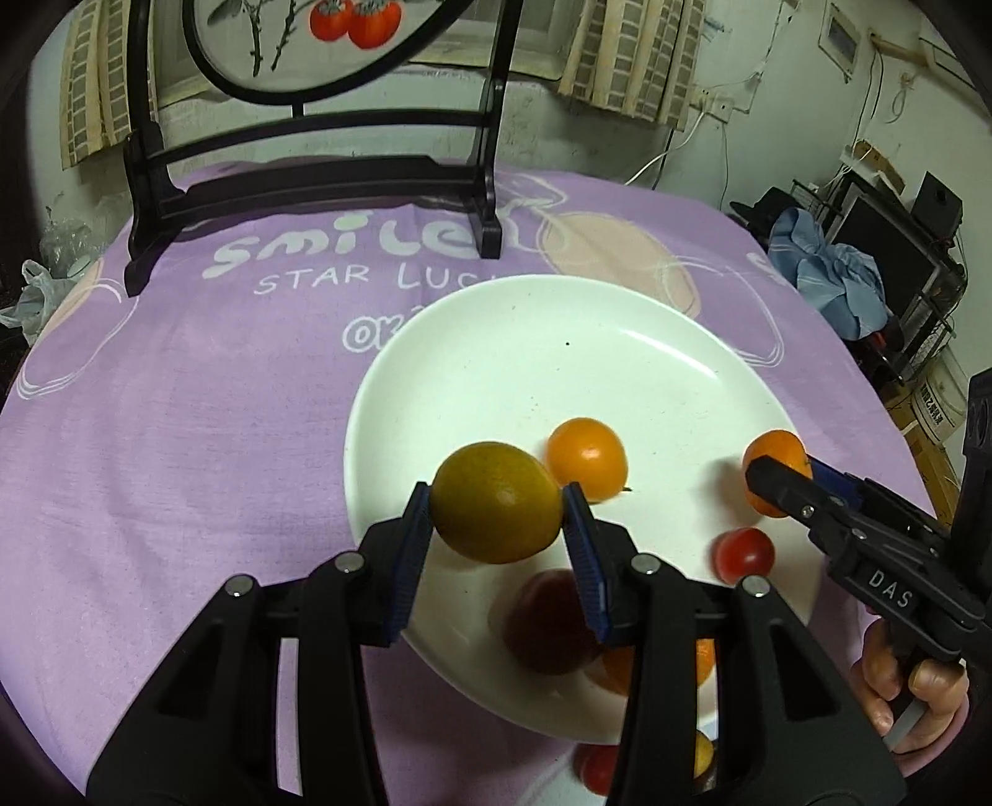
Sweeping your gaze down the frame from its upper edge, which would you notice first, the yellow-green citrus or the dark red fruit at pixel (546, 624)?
The yellow-green citrus.
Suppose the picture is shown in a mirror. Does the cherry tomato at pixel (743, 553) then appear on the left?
Yes.
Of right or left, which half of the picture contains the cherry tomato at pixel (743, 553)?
Right.
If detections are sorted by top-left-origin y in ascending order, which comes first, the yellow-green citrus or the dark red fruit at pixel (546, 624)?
The yellow-green citrus.
